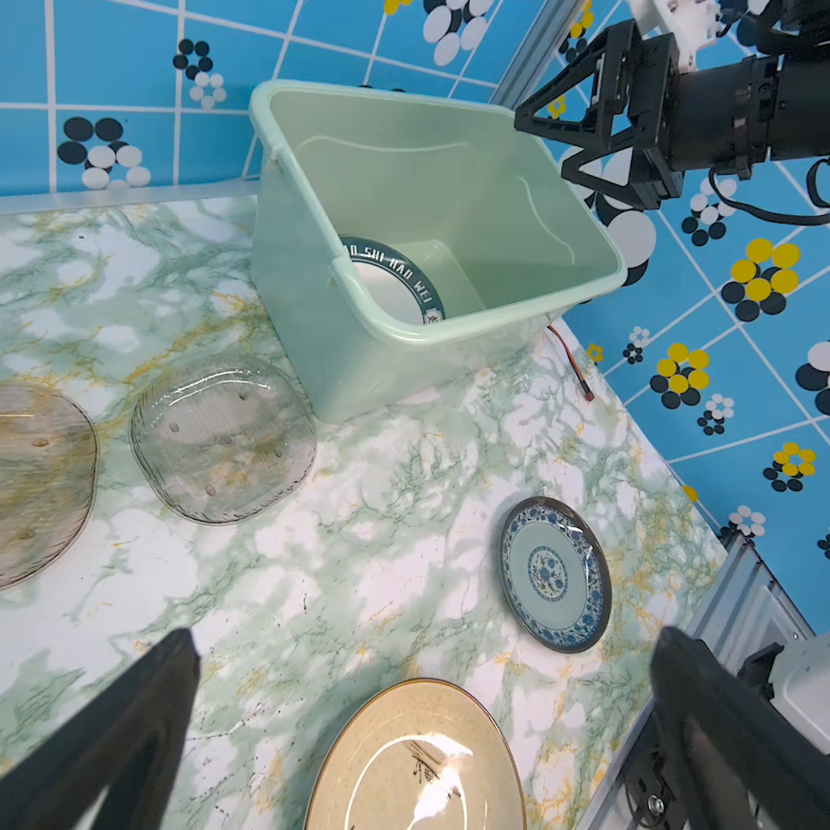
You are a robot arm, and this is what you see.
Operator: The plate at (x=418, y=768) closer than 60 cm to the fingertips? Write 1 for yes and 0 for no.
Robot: 1
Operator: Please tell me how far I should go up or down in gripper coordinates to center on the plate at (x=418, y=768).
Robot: 33.5 cm down
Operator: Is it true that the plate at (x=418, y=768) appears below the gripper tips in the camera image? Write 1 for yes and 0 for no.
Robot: 1
